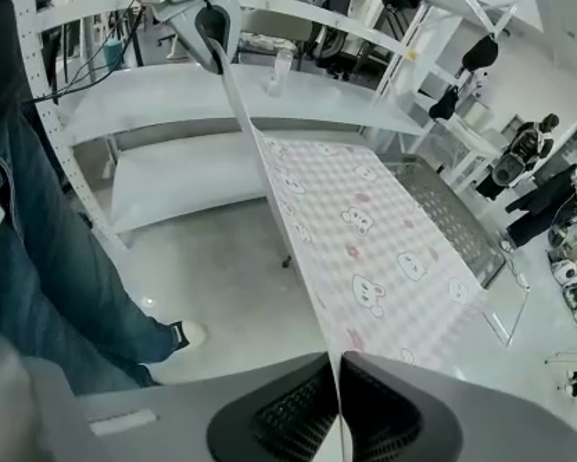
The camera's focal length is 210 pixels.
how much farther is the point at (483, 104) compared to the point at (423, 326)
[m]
2.295

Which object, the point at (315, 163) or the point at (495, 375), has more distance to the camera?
point at (495, 375)

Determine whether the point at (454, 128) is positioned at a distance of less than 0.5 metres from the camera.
No.

